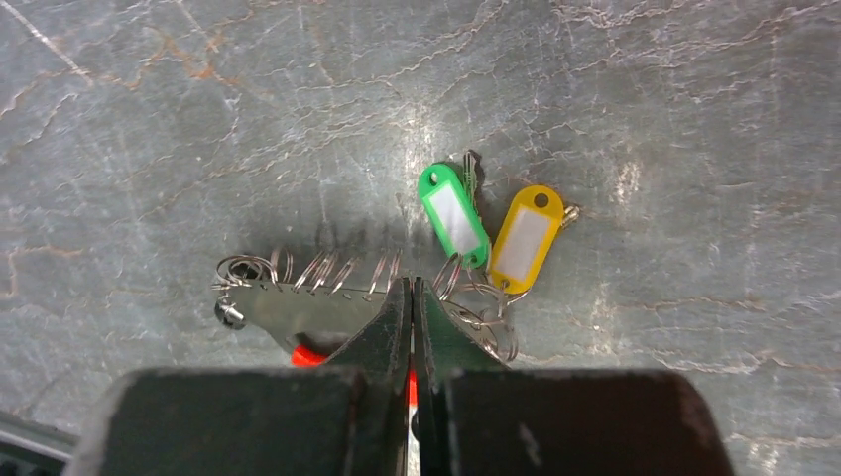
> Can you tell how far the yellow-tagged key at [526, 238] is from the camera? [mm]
I'd say 180 mm.
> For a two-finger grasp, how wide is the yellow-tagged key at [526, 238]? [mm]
Around 22 mm across.
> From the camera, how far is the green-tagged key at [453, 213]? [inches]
7.4 in or so.
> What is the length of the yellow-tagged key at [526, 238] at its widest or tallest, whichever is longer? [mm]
Looks like 49 mm.
